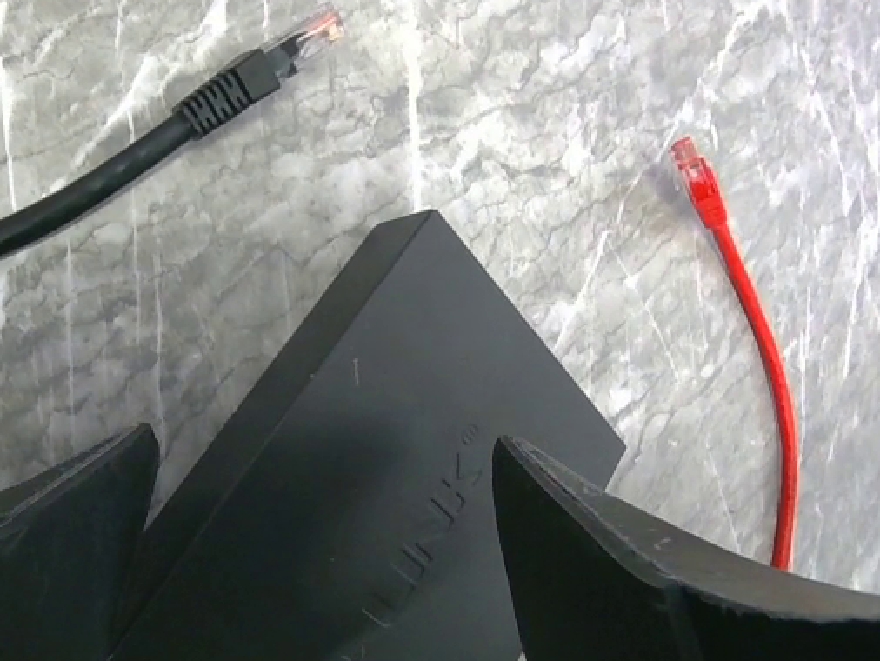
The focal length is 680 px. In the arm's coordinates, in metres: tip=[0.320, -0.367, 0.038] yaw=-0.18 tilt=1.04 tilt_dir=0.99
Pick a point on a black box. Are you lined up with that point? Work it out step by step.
Black box: pixel (385, 520)
Spot straight below the gripper: (318, 448)
Error right in the picture ≈ 0.015 m
Error up in the picture ≈ -0.018 m
Picture right, in the arm's axes = (cos(yaw), sin(yaw)) = (cos(-0.18), sin(-0.18)) = (0.984, -0.179)
Picture up, in the arm's axes = (-sin(yaw), cos(yaw)) = (0.179, 0.984)
Move = error right × picture right + error up × picture up = 0.015 × (0.984, -0.179) + (-0.018) × (0.179, 0.984) = (0.012, -0.020) m
Target = tip + move = (0.320, -0.367) + (0.012, -0.020) = (0.332, -0.387) m
Distance to move = √(0.012² + (-0.020)²) = 0.023 m
Lined up (within 0.02 m)? 0.023 ≥ 0.02, so no
